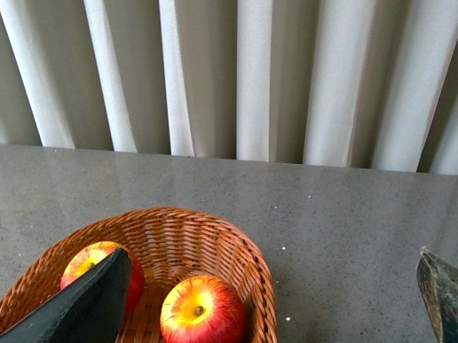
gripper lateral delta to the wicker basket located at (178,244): Left: 7.8 cm.
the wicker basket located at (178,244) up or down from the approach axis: Down.
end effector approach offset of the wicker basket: 24.6 cm.
